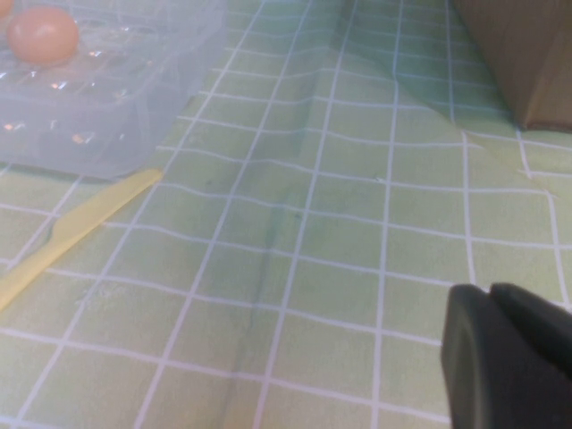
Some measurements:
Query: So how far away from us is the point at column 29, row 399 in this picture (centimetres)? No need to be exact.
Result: I'd estimate 23 cm.
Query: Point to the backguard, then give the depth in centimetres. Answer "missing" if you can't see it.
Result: missing
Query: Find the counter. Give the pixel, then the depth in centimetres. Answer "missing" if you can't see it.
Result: column 295, row 224, 31 cm
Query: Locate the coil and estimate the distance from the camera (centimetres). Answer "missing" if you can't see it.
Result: missing
